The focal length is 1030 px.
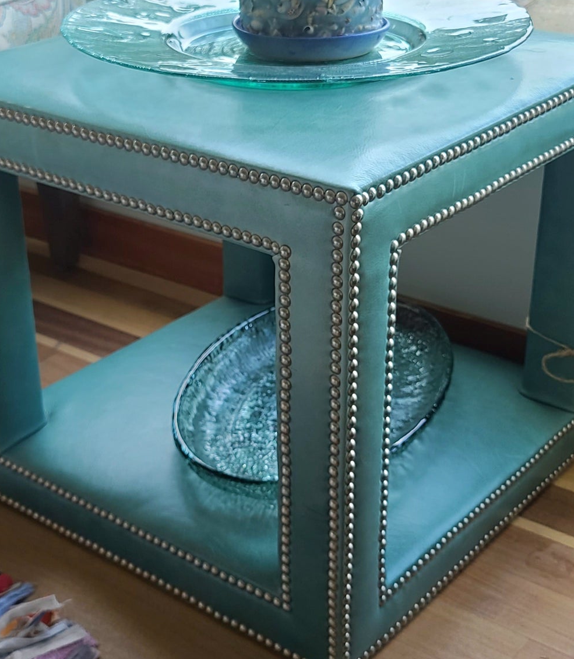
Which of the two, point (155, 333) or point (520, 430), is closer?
point (520, 430)

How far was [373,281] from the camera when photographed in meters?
0.71

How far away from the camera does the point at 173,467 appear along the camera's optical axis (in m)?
1.02

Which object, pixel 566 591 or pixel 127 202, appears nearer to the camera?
pixel 127 202

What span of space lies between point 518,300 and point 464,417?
23 centimetres

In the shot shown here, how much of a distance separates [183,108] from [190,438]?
1.16 feet

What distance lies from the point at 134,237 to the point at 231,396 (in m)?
0.54

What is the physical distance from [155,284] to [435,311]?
1.48ft

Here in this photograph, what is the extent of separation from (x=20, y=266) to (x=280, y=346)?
36cm

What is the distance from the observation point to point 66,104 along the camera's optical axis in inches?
32.7

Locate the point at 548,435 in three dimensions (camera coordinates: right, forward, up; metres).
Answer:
(0.27, 1.08, -0.11)

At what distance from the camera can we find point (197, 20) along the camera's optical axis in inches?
38.1

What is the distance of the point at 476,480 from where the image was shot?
39.5 inches

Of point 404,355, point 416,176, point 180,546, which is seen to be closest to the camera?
point 416,176

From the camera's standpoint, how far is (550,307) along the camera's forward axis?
3.52ft

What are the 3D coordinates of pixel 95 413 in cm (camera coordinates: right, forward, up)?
(-21, 111, -9)

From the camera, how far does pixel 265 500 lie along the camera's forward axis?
97cm

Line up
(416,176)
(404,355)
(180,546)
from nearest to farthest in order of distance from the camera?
(416,176), (180,546), (404,355)

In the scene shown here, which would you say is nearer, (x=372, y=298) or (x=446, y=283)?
(x=372, y=298)

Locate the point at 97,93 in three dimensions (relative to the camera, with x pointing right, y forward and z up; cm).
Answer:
(-16, 85, 20)

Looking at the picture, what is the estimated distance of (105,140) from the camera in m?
0.79

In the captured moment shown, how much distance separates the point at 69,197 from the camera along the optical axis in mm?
1560

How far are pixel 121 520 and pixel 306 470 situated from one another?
263 mm
